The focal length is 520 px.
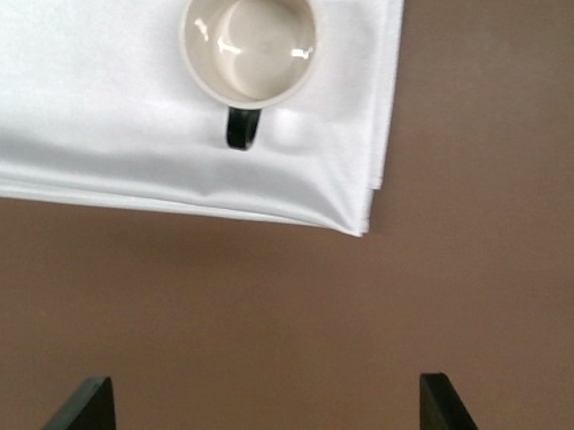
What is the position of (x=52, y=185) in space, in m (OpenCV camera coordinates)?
(-0.199, -0.025, 0.446)

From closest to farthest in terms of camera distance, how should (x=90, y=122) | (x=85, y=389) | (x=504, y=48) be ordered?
(x=85, y=389), (x=504, y=48), (x=90, y=122)

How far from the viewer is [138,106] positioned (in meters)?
0.431

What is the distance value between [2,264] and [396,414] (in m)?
0.379

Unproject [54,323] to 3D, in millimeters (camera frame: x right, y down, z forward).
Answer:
(-210, 98, 478)

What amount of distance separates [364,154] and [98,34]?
0.239 m

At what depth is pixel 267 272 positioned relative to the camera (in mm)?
455

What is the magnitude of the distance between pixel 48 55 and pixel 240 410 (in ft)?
1.154

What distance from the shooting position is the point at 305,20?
40.1 centimetres

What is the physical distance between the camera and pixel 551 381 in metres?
0.457

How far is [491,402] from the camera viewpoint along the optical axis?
1.524 ft

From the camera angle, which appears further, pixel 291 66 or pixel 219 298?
pixel 219 298

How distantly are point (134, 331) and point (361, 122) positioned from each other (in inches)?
10.74

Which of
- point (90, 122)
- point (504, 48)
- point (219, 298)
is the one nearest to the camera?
point (504, 48)

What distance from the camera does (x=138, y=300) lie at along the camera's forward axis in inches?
18.44

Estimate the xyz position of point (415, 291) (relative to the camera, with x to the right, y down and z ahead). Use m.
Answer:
(0.111, 0.066, 0.450)

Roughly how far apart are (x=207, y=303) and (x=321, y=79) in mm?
217

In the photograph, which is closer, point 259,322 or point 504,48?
point 504,48

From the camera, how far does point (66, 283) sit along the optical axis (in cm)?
47.0

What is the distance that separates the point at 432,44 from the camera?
40.9 centimetres

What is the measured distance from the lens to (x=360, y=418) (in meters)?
0.476

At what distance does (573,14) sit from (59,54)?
0.418 meters
